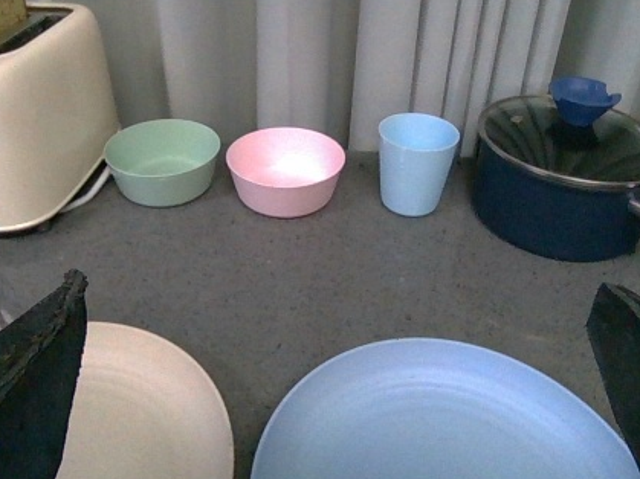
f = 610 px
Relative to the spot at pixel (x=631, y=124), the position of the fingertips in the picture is lower.
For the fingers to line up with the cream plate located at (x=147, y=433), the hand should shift 0.09 m left.
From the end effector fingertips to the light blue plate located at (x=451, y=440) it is 0.33 m.
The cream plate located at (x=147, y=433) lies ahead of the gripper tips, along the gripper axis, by 0.16 m.
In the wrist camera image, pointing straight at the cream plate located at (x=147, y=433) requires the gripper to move down.
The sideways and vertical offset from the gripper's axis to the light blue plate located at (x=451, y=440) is 0.10 m right and 0.27 m down.
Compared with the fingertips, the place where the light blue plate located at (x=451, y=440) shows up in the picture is lower.
